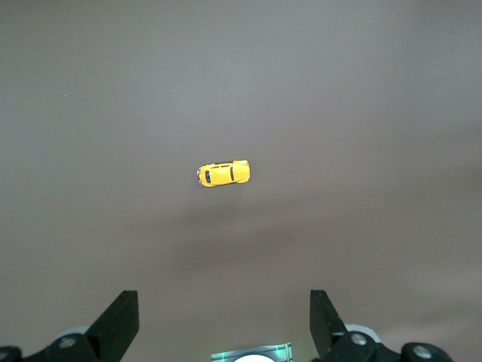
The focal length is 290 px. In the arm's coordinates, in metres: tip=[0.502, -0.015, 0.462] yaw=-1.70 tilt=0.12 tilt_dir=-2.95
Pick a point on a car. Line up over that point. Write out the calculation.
Car: at (224, 173)
Where the gripper would land: (229, 170)
Offset right in the picture ≈ -0.011 m
Offset up in the picture ≈ -0.006 m
Picture right, in the arm's axes = (cos(yaw), sin(yaw)) = (cos(-1.70), sin(-1.70)) = (-0.129, -0.992)
Picture up, in the arm's axes = (-sin(yaw), cos(yaw)) = (0.992, -0.129)
Move = offset right × picture right + offset up × picture up = -0.011 × (-0.129, -0.992) + (-0.006) × (0.992, -0.129) = (-0.005, 0.012) m
Target = tip + move = (0.502, -0.015) + (-0.005, 0.012) = (0.497, -0.003) m
Length of the move = √((-0.005)² + 0.012²) = 0.013 m
Lined up before moving (within 0.02 m)? 0.013 < 0.02, so yes
